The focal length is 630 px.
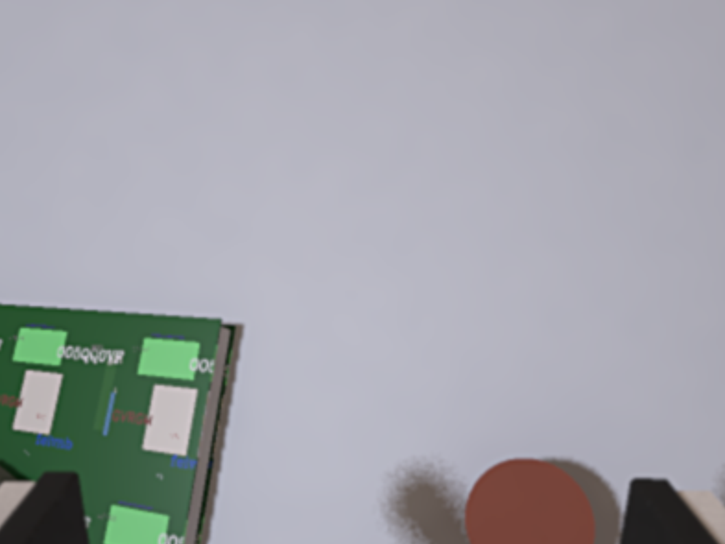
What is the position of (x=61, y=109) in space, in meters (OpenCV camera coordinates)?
(-0.134, -0.071, 0.278)

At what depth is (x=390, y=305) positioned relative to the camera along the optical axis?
20.9 centimetres

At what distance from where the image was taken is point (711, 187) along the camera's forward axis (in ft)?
0.634

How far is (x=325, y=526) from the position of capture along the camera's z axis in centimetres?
19.4

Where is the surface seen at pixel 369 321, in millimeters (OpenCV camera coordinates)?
(2, 17, 210)

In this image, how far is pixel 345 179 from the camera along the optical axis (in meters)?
0.228

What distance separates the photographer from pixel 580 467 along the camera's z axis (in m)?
0.180

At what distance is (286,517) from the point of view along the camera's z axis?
198mm

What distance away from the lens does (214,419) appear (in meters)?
0.213

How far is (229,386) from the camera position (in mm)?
216
